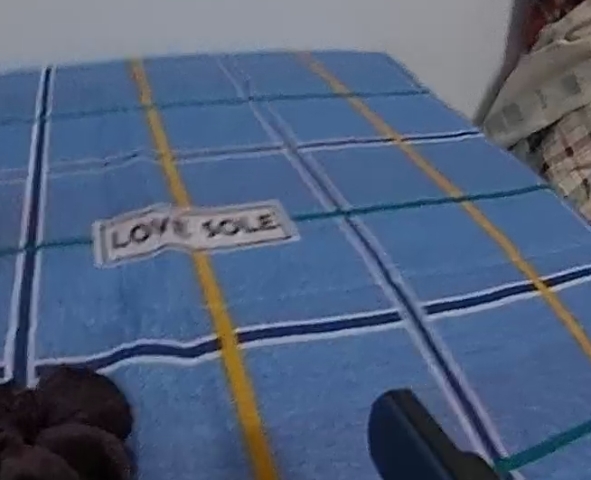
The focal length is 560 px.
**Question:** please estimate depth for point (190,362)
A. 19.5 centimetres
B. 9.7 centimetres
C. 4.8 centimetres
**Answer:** A

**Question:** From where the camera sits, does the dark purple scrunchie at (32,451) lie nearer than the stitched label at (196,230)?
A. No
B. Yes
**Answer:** B

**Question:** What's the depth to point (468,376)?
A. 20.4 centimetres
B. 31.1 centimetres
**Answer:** A

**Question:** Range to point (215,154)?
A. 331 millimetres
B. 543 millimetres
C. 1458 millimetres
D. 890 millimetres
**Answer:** A

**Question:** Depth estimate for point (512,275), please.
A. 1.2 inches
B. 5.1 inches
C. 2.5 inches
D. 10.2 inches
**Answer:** D

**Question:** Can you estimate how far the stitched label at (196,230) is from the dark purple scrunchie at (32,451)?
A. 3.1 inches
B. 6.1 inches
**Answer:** B

